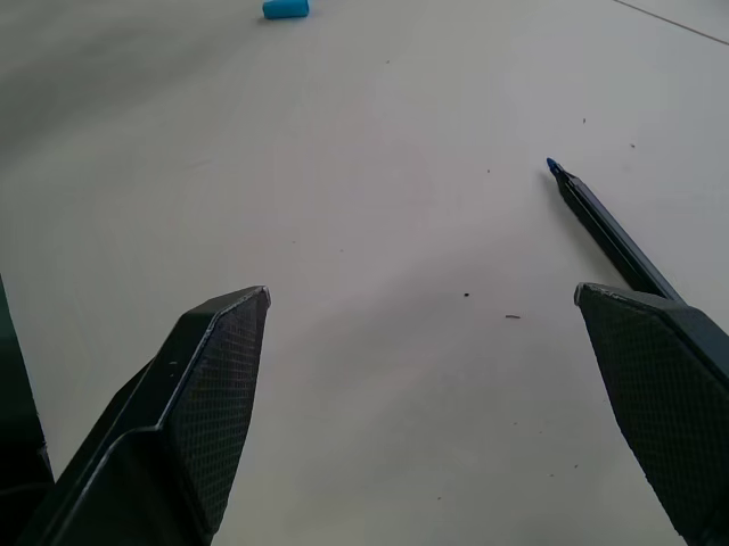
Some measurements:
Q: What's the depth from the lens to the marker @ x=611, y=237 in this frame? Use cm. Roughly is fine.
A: 18
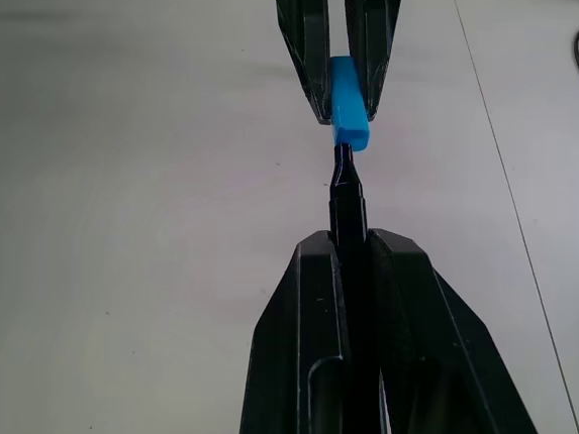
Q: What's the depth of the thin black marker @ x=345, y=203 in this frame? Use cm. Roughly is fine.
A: 10
